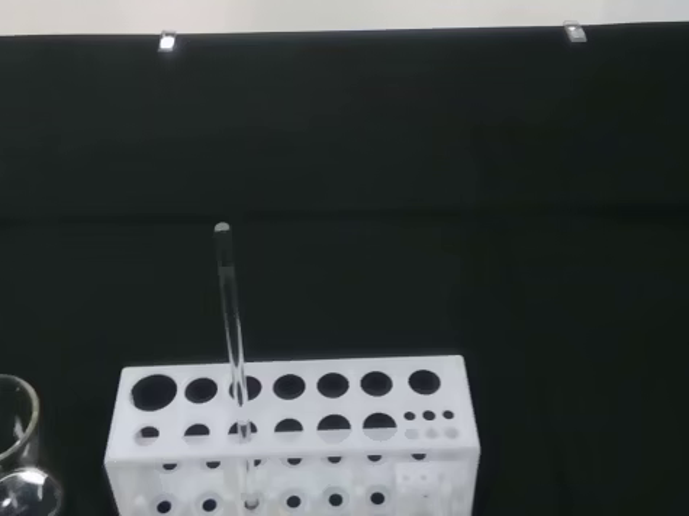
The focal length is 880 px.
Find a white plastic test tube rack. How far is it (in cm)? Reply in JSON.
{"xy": [357, 437], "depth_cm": 54.7}
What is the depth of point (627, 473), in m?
0.628
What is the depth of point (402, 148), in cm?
91.8
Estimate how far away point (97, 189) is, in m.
0.863
